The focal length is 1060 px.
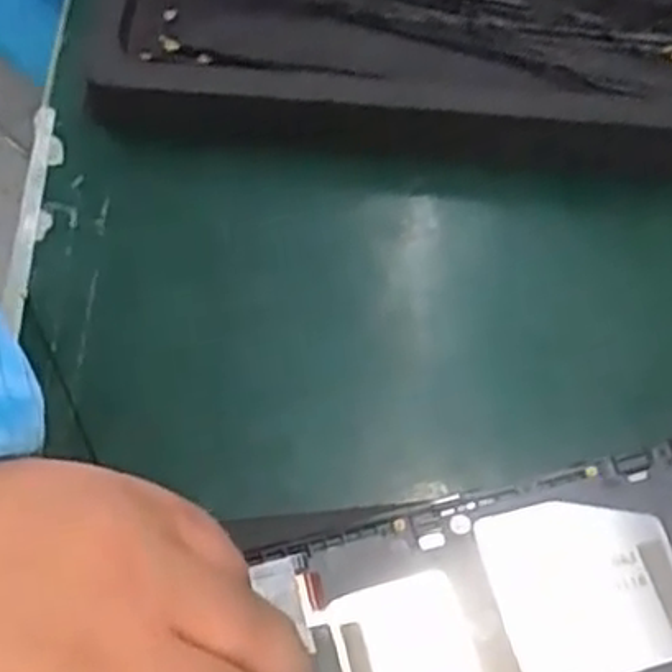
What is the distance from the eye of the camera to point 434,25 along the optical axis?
335 millimetres

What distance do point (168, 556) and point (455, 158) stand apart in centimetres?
15.8

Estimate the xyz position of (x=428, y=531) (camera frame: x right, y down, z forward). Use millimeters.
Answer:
(21, 46, 244)

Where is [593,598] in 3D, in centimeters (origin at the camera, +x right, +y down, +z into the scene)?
(5.8, 6.0, 23.9)

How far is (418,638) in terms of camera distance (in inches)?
9.24

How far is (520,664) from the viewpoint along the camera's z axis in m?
0.232

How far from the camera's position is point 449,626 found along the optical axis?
0.236 meters

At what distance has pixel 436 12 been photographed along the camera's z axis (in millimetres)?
336

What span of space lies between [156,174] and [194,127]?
0.058 ft

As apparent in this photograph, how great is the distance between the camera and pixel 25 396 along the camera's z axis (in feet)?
0.710

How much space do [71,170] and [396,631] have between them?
170 mm

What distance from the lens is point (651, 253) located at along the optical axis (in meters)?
0.304

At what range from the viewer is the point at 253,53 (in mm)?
328

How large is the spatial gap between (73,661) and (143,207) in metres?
0.167

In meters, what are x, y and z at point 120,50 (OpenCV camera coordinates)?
(-0.064, -0.084, 0.316)

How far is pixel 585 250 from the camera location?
30.2 centimetres
